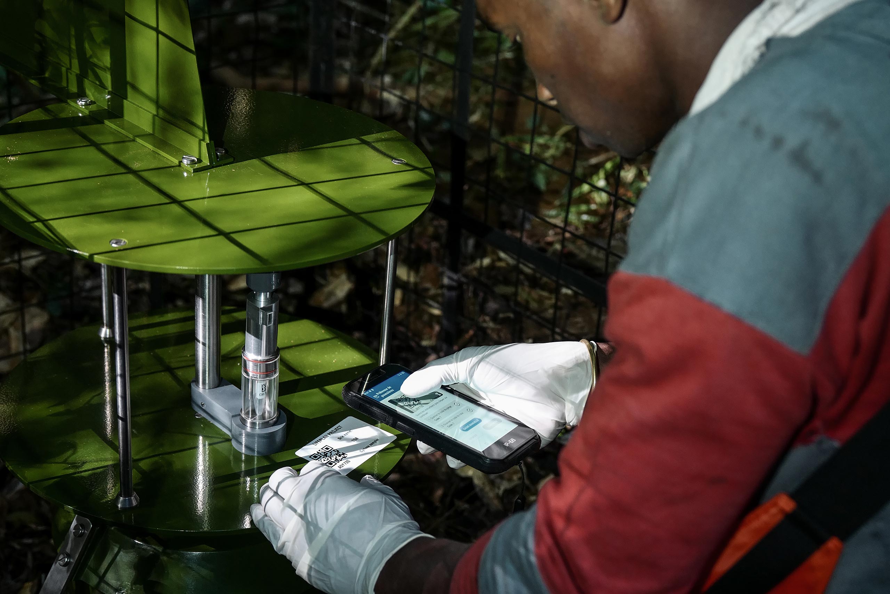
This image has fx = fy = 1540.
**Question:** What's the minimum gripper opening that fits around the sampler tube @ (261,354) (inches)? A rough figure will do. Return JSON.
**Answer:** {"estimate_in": 1}

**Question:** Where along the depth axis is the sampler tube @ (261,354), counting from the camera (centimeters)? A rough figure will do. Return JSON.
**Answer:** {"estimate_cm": 118}

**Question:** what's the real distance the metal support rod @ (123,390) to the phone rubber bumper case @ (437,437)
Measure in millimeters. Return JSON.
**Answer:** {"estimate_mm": 232}

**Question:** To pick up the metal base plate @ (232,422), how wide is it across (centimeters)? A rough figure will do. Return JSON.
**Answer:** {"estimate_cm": 4}

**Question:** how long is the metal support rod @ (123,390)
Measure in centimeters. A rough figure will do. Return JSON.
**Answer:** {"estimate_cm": 17}

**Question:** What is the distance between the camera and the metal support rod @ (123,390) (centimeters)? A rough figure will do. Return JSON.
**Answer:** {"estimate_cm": 111}

